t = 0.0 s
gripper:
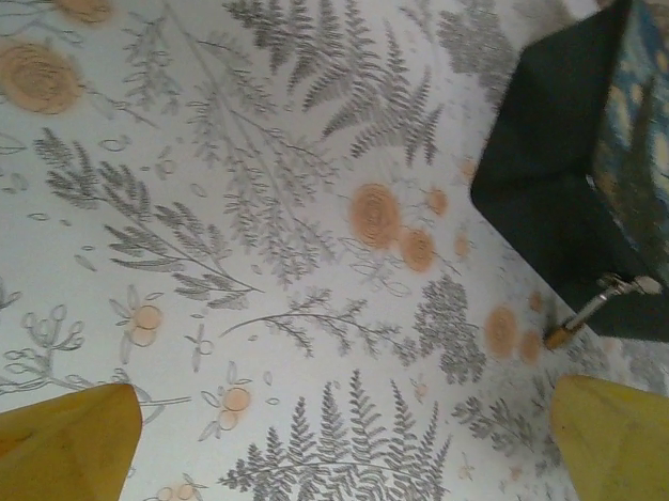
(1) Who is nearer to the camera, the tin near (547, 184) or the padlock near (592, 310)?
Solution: the tin
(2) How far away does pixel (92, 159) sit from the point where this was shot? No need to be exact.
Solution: 17 cm
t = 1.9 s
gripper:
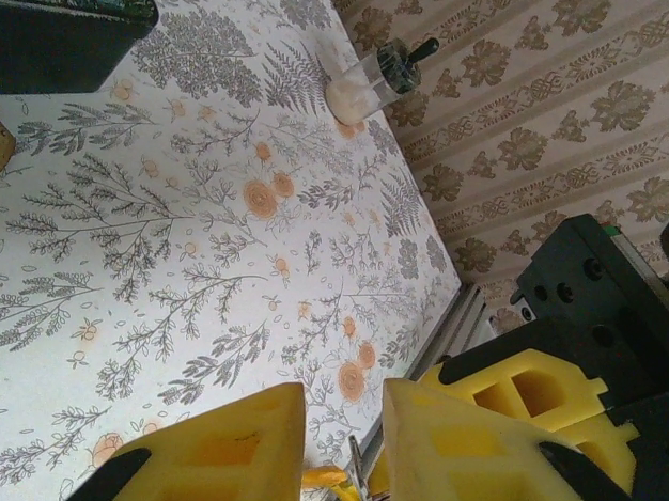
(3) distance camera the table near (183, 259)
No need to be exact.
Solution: 32 cm
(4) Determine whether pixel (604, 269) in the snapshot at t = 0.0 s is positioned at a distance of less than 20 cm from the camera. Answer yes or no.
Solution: no
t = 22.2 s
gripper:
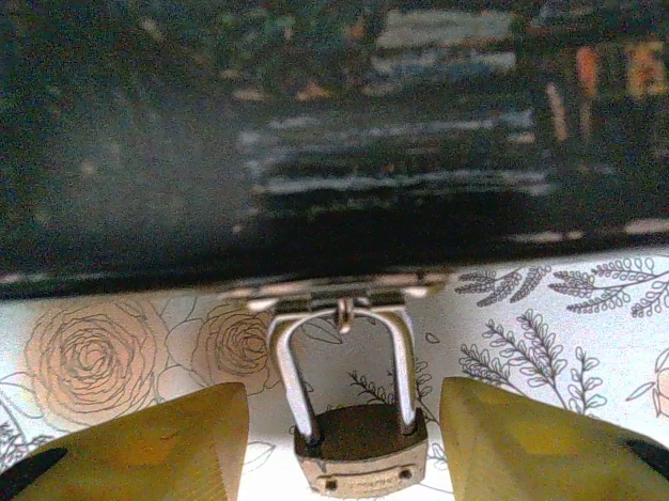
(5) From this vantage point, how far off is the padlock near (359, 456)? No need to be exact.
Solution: 10 cm
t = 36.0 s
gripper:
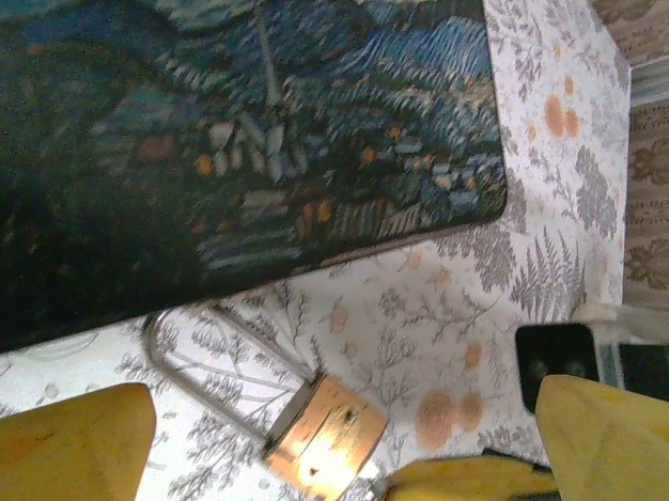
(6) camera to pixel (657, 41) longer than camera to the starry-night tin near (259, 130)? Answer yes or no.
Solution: yes
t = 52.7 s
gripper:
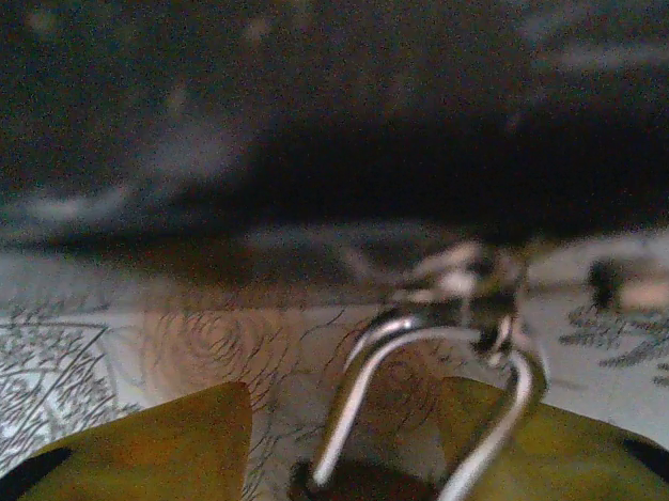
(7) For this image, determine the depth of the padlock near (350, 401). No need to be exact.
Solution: 10 cm
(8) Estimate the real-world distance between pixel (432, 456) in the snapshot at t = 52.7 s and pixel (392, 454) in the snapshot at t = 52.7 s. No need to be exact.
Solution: 1 cm
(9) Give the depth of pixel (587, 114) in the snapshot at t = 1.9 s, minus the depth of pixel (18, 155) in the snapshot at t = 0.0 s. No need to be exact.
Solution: 42 cm
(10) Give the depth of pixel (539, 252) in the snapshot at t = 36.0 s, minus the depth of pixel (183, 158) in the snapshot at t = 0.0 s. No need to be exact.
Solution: 17 cm
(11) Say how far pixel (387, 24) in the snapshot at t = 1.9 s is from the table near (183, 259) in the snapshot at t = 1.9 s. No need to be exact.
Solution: 55 cm
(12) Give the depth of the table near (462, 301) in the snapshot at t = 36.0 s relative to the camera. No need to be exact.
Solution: 29 cm
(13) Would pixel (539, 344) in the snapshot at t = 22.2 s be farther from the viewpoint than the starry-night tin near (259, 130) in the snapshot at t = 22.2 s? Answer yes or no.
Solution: yes
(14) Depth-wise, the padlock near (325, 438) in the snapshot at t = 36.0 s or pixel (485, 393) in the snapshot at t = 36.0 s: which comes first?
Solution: the padlock near (325, 438) in the snapshot at t = 36.0 s
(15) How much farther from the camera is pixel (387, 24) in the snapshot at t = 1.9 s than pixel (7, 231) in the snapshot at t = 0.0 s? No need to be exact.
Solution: 52 cm
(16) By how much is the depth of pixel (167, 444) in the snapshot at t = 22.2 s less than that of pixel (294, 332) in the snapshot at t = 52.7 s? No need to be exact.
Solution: 3 cm
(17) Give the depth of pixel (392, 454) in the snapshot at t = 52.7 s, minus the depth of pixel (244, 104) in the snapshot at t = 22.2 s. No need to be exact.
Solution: 6 cm
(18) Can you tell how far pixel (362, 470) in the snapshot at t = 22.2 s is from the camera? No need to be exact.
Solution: 10 cm
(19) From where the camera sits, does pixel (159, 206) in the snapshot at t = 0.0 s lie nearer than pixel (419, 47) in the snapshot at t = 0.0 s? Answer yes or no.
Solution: yes
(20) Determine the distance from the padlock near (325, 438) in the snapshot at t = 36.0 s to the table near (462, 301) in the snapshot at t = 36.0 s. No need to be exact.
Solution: 20 cm
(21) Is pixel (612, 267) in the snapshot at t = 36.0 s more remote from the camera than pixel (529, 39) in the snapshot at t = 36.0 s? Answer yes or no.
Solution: yes
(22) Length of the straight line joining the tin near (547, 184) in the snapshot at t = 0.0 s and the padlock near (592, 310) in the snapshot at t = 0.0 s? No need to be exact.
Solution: 12 cm
